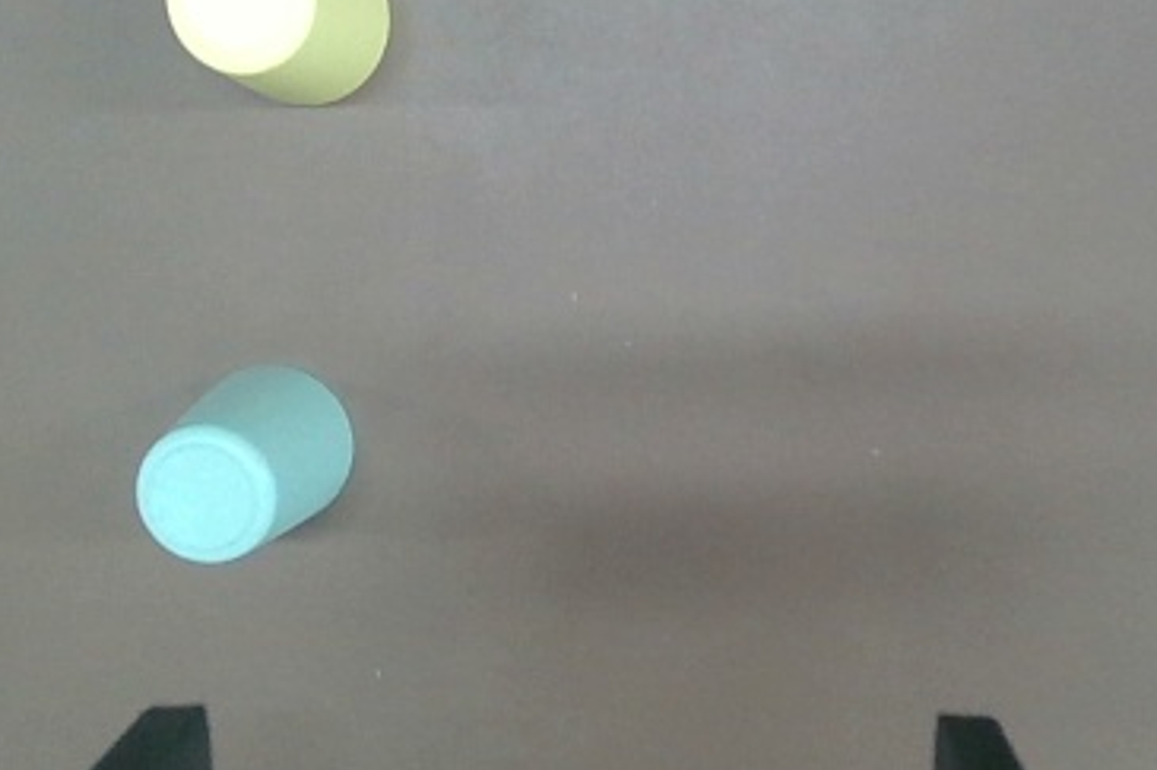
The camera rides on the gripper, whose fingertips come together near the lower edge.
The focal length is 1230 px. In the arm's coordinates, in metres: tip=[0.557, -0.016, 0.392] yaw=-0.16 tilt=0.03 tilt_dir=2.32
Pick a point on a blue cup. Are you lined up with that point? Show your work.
Blue cup: pixel (255, 457)
Spot straight below the gripper: (652, 340)
Error right in the image ≈ -0.155 m
Error up in the image ≈ -0.034 m
Image right, in the arm's axes = (cos(yaw), sin(yaw)) = (cos(-0.16), sin(-0.16)) = (0.987, -0.159)
Image up, in the arm's axes = (-sin(yaw), cos(yaw)) = (0.159, 0.987)
Move = error right * image right + error up * image up = -0.155 * (0.987, -0.159) + (-0.034) * (0.159, 0.987) = (-0.158, -0.009) m
Goal = tip + move = (0.557, -0.016) + (-0.158, -0.009) = (0.399, -0.025) m
Distance to move = sqrt((-0.158)^2 + (-0.009)^2) = 0.158 m
Lined up (within 0.02 m)? 0.158 >= 0.02, so no
